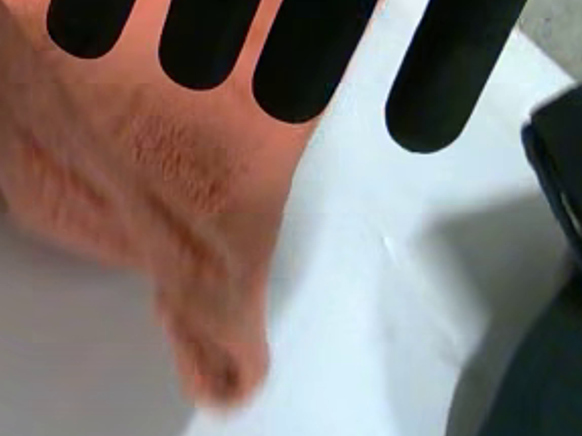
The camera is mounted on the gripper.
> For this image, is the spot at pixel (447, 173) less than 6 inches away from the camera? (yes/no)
no
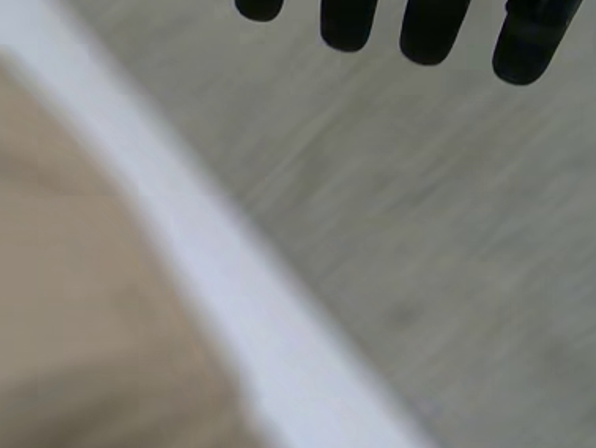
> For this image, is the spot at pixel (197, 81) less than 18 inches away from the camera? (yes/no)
no
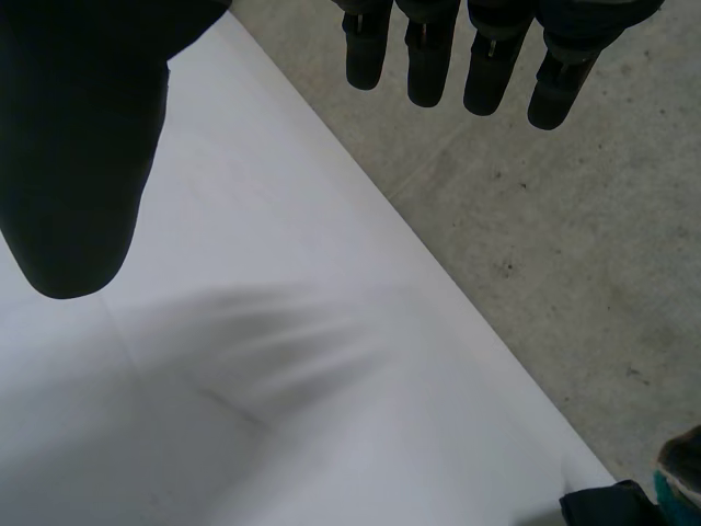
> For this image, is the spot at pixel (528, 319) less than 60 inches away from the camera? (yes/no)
yes
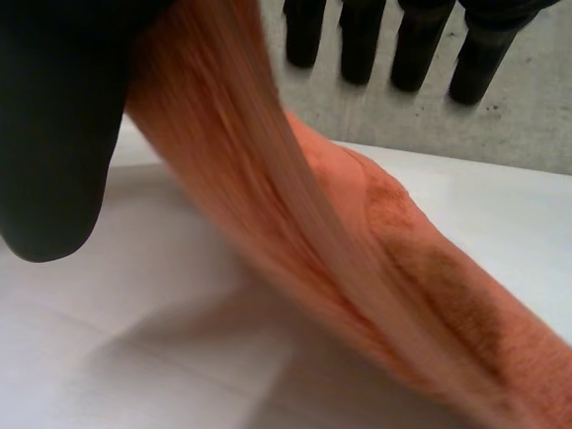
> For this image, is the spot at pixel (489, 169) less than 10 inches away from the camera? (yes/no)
no
